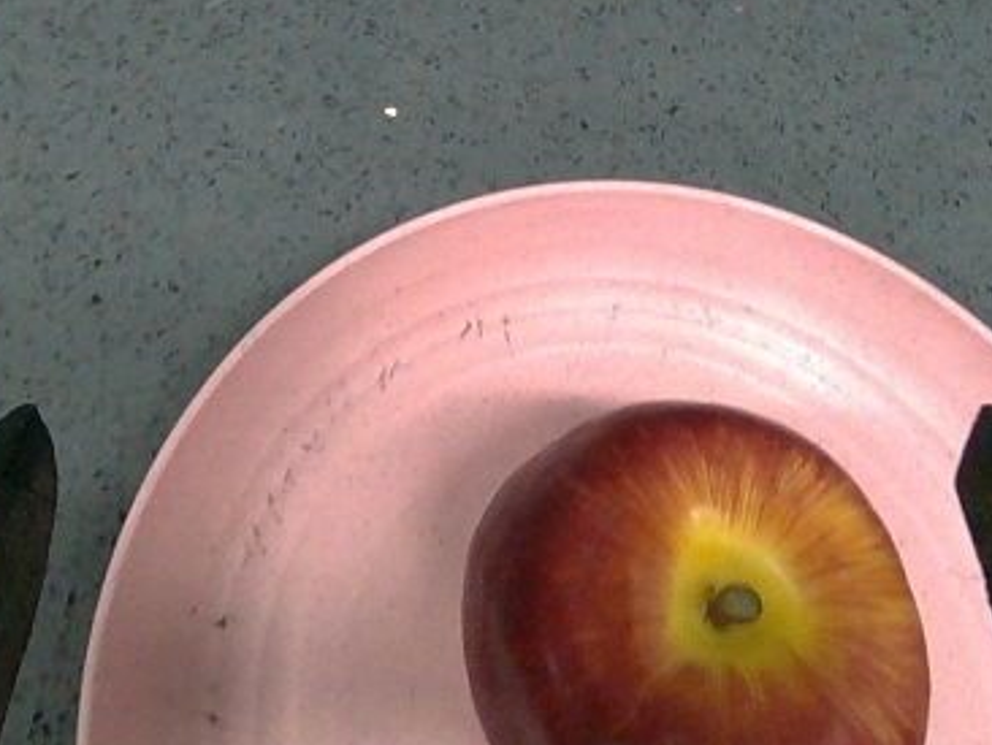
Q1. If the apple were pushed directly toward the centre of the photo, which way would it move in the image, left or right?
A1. Left

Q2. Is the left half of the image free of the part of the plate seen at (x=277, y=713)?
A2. No

